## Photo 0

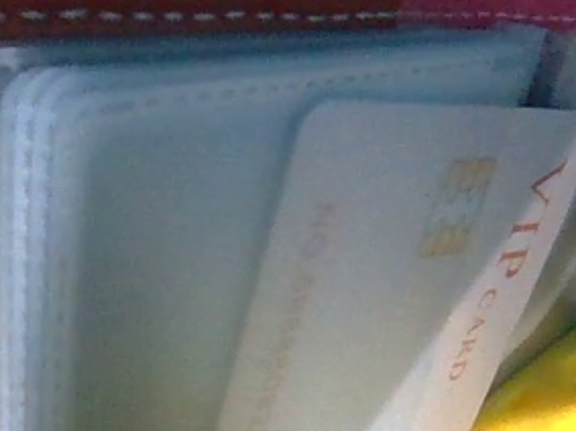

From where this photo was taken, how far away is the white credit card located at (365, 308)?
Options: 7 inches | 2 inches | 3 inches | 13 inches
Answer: 3 inches
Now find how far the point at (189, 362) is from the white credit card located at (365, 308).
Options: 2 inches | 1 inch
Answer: 1 inch
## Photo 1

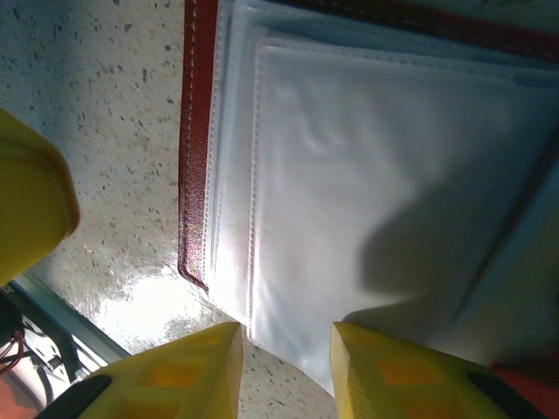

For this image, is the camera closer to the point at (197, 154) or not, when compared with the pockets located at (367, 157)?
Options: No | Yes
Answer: No
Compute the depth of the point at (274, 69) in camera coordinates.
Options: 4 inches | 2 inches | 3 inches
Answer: 3 inches
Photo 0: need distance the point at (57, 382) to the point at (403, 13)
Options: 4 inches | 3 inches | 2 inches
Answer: 2 inches
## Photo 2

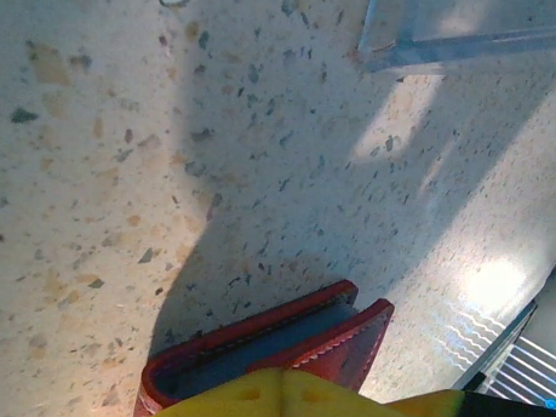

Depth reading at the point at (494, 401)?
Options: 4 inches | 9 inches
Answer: 4 inches
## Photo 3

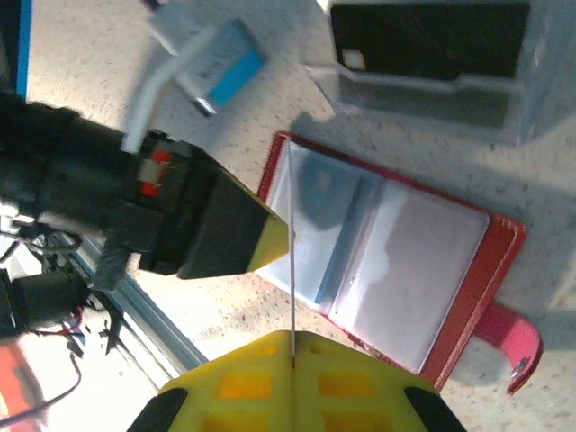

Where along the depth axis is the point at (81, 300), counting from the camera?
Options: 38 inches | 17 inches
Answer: 17 inches
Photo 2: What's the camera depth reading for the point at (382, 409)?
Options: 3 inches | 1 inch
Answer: 3 inches
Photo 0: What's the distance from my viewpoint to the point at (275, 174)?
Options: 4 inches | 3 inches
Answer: 3 inches
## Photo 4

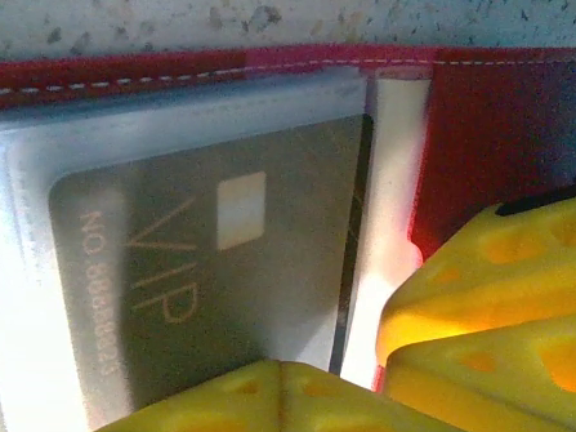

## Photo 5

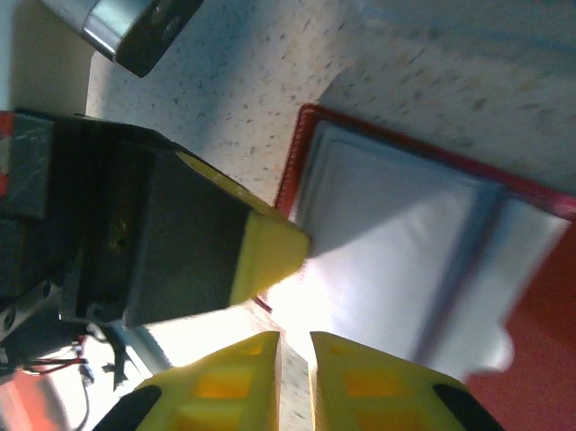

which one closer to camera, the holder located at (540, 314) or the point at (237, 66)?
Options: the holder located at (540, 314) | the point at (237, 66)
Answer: the holder located at (540, 314)
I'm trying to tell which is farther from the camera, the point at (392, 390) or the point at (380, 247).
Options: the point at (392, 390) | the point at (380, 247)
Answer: the point at (380, 247)
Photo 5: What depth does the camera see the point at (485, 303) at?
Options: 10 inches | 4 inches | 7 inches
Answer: 4 inches
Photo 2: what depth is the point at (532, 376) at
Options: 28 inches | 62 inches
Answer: 28 inches
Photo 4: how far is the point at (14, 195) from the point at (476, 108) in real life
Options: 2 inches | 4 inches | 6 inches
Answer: 4 inches
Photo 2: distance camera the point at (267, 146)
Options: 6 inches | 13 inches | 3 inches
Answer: 3 inches
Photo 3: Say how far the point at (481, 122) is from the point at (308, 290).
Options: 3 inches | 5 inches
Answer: 5 inches
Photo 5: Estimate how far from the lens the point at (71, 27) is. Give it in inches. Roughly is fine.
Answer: 4 inches
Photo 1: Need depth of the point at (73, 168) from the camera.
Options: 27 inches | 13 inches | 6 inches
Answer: 6 inches
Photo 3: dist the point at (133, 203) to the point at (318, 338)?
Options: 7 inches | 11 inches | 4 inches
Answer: 4 inches
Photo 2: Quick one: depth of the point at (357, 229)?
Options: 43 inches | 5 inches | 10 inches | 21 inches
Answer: 5 inches
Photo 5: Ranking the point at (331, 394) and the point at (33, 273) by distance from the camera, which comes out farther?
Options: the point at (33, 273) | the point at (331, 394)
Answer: the point at (33, 273)
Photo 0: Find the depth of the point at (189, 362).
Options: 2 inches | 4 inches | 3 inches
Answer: 3 inches
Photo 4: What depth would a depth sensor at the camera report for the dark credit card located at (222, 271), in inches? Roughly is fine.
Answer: 3 inches
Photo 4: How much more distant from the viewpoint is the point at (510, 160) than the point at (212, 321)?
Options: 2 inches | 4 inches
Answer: 2 inches
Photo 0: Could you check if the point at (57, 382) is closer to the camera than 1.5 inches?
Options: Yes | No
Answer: No
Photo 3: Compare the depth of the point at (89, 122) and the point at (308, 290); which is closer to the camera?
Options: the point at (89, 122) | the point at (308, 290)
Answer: the point at (89, 122)
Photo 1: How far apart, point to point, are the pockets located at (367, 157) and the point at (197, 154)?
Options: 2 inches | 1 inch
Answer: 2 inches
